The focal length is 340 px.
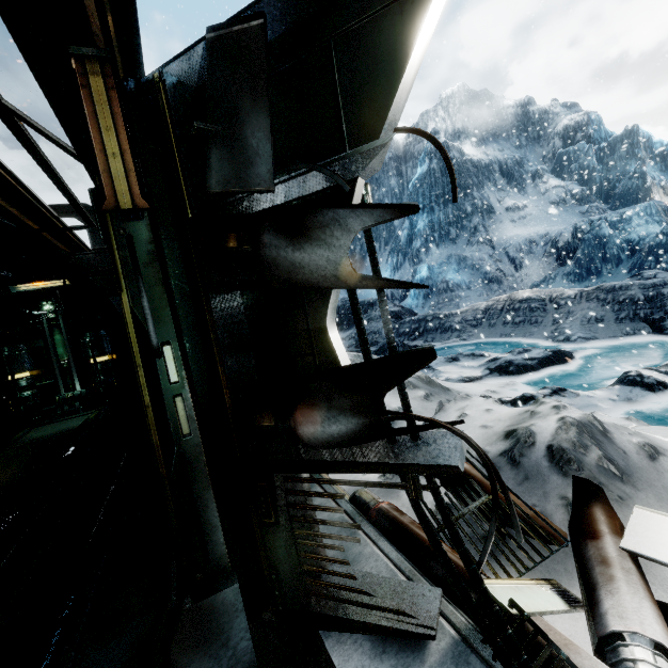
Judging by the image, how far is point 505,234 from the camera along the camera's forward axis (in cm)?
3214

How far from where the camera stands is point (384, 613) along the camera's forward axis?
1592mm

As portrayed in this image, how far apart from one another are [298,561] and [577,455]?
239cm

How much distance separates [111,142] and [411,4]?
4.06 feet

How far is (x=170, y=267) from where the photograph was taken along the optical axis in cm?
160

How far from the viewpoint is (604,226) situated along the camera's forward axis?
2323 cm

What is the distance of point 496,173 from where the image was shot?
40.0m

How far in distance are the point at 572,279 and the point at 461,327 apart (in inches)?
540

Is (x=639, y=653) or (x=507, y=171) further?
(x=507, y=171)

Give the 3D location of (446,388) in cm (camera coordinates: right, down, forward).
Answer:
(234, 114, 709)

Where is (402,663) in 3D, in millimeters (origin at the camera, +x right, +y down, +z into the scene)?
(292, 1393, 1449)

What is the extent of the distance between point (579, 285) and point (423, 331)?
1410 cm

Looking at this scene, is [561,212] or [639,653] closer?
[639,653]

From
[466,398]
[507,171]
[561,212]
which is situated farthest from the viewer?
[507,171]

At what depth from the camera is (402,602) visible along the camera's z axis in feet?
5.36

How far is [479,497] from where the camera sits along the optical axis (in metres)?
2.45

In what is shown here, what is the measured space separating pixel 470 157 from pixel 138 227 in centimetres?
4603

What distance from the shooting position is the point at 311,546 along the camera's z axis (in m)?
1.83

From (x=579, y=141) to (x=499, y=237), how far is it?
739 inches

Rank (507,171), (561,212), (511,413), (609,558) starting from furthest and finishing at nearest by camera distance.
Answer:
(507,171)
(561,212)
(511,413)
(609,558)

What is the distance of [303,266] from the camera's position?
140cm

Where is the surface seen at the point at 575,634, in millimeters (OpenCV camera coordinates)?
(1218, 1513, 1727)

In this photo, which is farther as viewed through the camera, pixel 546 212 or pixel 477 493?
pixel 546 212
